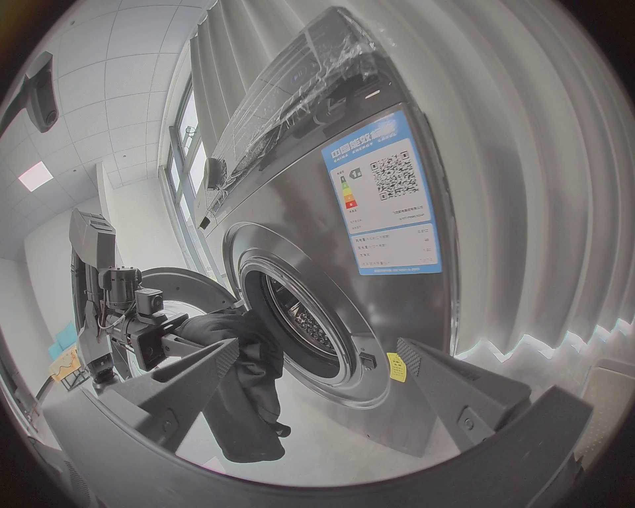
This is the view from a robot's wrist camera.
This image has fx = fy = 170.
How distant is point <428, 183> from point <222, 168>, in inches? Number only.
10.6

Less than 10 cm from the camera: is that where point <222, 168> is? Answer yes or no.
No

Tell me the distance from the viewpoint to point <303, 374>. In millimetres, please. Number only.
416

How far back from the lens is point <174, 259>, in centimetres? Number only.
292.0

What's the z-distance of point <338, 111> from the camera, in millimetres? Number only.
100

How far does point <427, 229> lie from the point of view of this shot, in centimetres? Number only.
9.9

